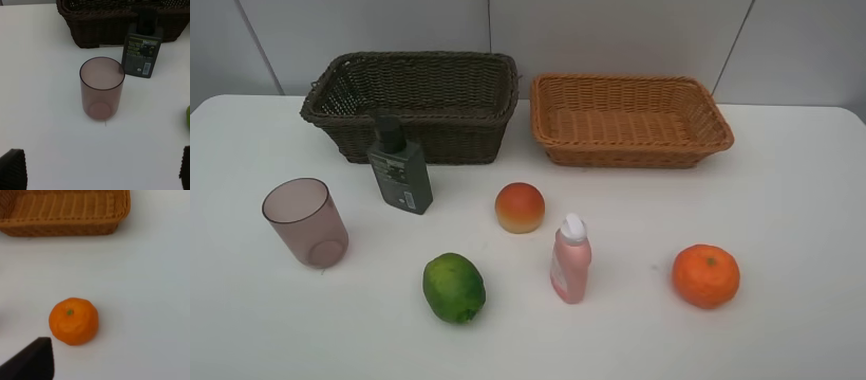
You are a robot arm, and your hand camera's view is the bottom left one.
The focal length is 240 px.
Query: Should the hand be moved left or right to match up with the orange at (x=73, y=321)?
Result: Left.
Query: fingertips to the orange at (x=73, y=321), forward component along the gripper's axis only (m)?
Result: 0.197 m.
